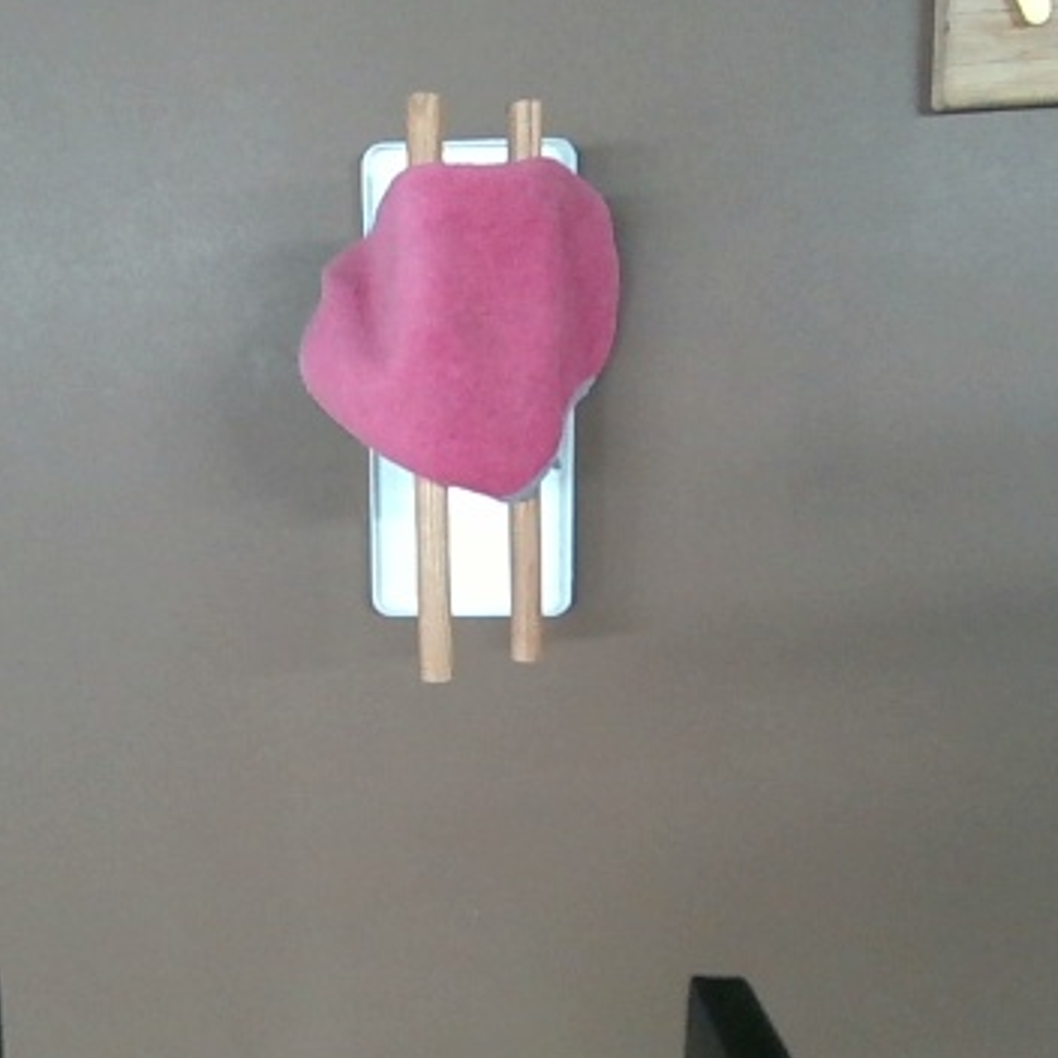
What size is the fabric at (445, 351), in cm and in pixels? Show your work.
Physical size ≈ 13.7 cm
Edge pixels: (388, 458), (549, 160)
Size in pixels = √((549 - 388)² + (458 - 160)²) = 339 px
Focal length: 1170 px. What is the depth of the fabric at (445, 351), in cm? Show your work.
Depth = focal length · physical size / size in pixels = 1170 · 13.7 / 339 = 47.3 cm
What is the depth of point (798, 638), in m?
0.625
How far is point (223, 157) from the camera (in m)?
0.589
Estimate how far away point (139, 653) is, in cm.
64.6
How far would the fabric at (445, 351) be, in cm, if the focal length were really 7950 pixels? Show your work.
Depth = focal length · physical size / size in pixels = 7950 · 13.7 / 339 = 321.3 cm
